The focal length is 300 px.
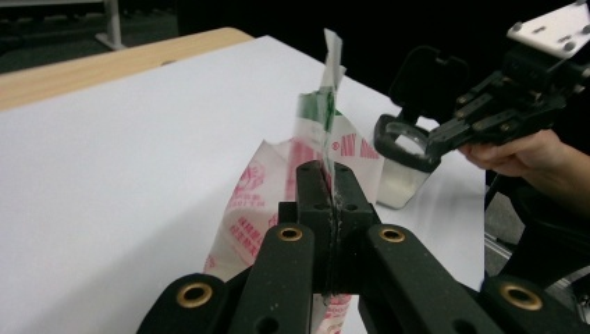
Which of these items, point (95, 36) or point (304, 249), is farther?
point (95, 36)

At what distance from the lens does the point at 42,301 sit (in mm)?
200

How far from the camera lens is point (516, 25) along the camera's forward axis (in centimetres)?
26.2

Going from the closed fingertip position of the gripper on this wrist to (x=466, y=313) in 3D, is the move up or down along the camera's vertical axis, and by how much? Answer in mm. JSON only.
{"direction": "down", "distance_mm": 18}

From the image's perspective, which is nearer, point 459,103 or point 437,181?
point 459,103

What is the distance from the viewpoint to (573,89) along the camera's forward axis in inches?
10.42

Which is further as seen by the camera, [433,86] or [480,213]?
[480,213]

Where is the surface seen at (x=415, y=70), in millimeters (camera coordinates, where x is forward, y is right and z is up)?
(348, 141, 111)

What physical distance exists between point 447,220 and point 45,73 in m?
0.556

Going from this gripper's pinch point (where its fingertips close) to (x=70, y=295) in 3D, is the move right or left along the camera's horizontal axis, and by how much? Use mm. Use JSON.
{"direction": "left", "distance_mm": 165}

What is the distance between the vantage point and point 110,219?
25.5 centimetres

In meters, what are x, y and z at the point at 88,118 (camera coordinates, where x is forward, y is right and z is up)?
(0.331, -0.227, 0.053)

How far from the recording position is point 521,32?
25.9cm

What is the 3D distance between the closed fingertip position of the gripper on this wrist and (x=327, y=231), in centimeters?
3.1

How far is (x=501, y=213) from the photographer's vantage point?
1715 millimetres

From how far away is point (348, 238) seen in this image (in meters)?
0.083

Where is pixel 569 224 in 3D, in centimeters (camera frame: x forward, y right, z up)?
(43.9, 40.6, -8.6)

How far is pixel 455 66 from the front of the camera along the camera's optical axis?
33.8cm

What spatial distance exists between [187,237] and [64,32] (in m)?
2.033

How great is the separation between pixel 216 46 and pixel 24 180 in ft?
1.421

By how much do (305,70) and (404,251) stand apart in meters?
0.564

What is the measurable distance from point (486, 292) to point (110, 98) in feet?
1.370

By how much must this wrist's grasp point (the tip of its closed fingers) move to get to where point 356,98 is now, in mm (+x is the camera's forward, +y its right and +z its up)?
(456, 109, 136)

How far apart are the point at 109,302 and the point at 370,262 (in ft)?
0.710

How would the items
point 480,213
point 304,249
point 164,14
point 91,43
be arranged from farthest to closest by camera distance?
point 164,14 > point 91,43 > point 480,213 > point 304,249

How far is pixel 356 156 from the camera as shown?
0.161 metres

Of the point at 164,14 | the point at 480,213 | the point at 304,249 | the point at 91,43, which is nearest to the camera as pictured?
the point at 304,249
